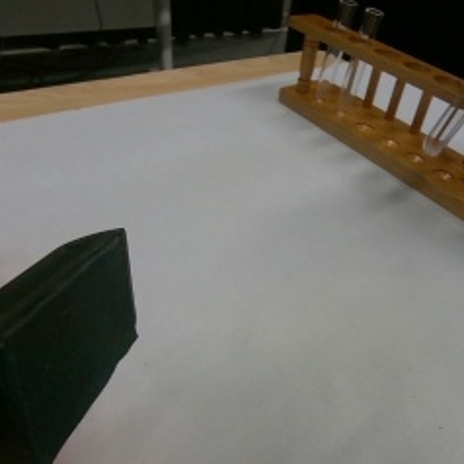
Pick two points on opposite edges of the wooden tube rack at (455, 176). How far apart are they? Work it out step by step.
Real span ≈ 8.8 cm
Opposite edges: (377, 162), (422, 62)
Apparent span = √((422 - 377)² + (162 - 62)²) = 110 px
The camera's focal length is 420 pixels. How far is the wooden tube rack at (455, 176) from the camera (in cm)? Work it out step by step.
Depth = focal length · real span / apparent span = 420 · 8.8 / 110 = 33.6 cm
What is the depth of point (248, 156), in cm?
35.9
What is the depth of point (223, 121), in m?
0.397
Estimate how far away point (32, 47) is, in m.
1.816
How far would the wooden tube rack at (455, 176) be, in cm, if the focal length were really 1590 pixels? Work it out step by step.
Depth = focal length · real span / apparent span = 1590 · 8.8 / 110 = 127.2 cm
